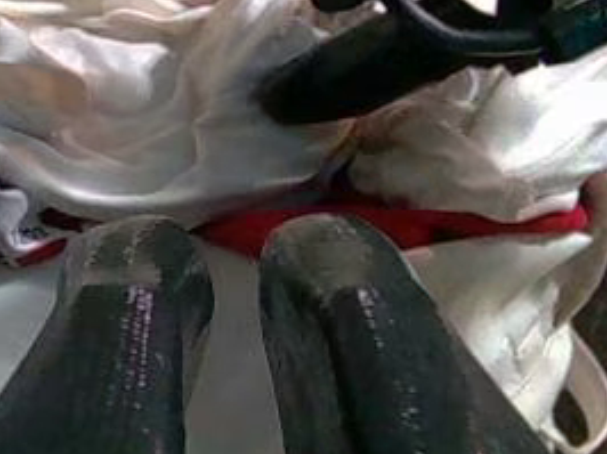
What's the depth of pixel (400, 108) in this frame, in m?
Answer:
0.319m
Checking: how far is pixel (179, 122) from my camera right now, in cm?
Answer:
32.1cm
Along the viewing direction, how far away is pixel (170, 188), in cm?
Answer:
31.4cm
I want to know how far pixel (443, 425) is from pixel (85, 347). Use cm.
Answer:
2.6cm
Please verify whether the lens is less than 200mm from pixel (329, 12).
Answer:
No
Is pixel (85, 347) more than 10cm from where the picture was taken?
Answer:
No
